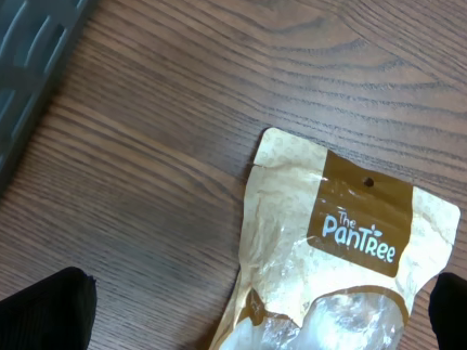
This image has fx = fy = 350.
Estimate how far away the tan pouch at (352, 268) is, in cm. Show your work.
Actual size ≈ 12.3 cm
Opposite edges: (241, 242), (421, 285)
Size in the image = √((421 − 241)² + (285 − 242)²) = 185 px
Depth = focal length × actual size ÷ size in the image = 350 × 12.3 ÷ 185 = 23.3 cm
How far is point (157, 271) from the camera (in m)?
0.237
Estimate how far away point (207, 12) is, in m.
0.226
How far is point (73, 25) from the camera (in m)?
0.193
